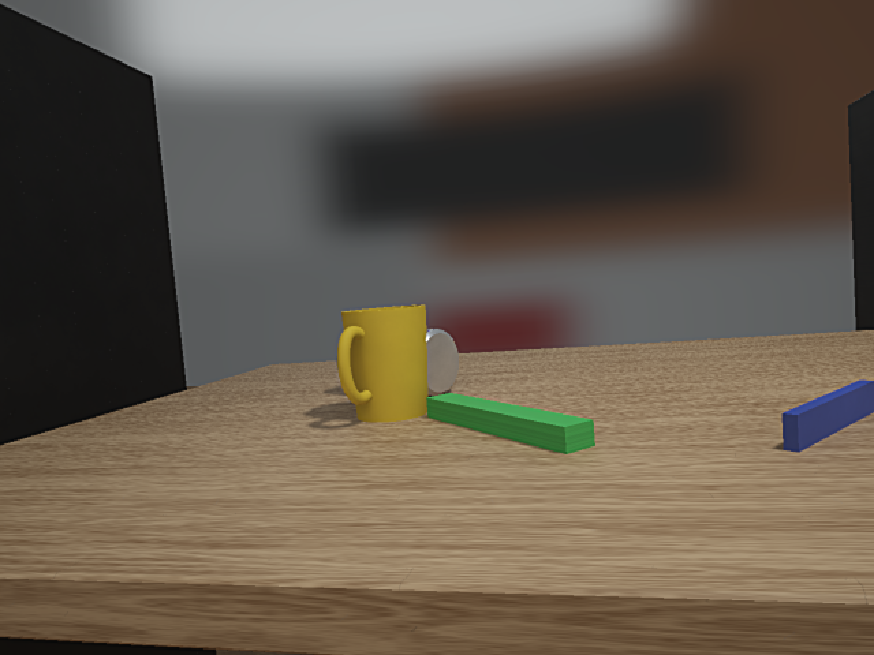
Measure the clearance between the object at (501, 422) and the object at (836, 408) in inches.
4.1
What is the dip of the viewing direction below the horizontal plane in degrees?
4
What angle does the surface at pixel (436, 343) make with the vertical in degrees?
1
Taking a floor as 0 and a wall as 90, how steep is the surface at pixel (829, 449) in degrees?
0
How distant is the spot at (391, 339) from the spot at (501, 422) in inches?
4.8
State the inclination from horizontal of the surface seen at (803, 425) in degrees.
90
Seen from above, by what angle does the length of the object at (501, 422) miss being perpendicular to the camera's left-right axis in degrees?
32
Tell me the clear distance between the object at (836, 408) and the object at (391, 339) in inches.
10.5
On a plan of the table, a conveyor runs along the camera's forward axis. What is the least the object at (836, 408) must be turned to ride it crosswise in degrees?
37
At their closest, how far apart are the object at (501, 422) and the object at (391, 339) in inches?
0.3
